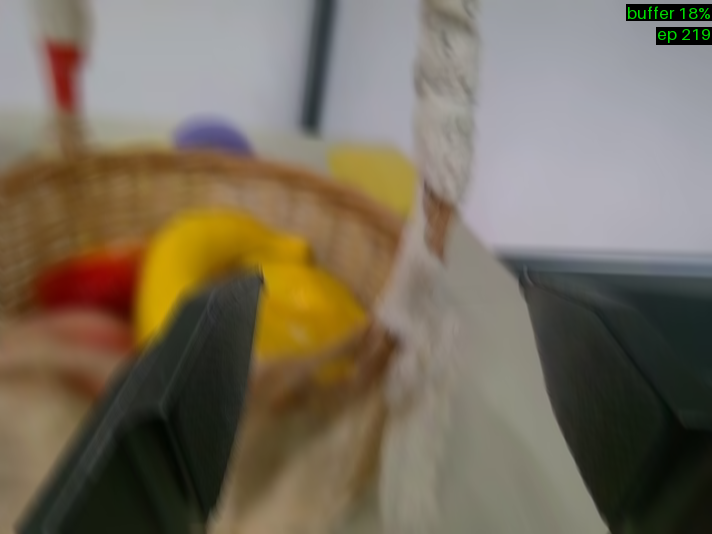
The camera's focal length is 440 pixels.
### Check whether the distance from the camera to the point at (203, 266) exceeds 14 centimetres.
Yes

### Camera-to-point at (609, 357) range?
Roughly 6.9 centimetres

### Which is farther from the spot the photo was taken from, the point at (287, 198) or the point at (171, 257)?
The point at (287, 198)

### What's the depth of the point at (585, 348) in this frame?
Roughly 7.6 centimetres

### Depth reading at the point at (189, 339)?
Roughly 6.7 centimetres

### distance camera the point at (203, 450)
Roughly 6.7 centimetres

